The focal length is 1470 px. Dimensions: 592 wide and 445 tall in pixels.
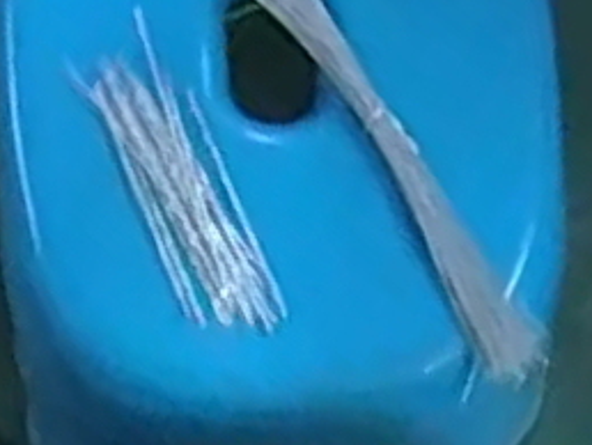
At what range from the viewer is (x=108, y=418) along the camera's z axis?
552 millimetres

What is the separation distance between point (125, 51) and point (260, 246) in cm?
8.6

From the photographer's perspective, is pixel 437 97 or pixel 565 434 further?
pixel 565 434

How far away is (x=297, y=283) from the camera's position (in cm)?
51.2

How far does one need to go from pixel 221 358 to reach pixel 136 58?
0.366 feet

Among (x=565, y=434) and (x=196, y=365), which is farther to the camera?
(x=565, y=434)

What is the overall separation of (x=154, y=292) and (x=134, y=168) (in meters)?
0.04

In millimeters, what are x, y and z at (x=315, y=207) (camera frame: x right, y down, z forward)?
(7, -5, 512)

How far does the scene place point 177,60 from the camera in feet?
1.73

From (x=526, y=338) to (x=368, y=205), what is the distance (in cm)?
7.2

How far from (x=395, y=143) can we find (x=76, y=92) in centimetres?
11.4

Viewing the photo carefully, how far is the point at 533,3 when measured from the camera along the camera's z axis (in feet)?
1.78

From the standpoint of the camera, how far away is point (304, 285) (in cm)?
51.3

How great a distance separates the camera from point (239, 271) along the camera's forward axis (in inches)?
19.99

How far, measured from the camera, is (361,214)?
513 millimetres

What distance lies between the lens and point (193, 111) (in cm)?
52.3

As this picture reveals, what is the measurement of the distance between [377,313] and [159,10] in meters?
0.13

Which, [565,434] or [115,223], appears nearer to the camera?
[115,223]

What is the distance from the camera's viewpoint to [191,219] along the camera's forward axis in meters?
0.51

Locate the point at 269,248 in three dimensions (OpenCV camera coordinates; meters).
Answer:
(-0.009, 0.009, 0.512)

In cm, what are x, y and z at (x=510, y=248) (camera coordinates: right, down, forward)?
(7.5, 0.9, 51.8)
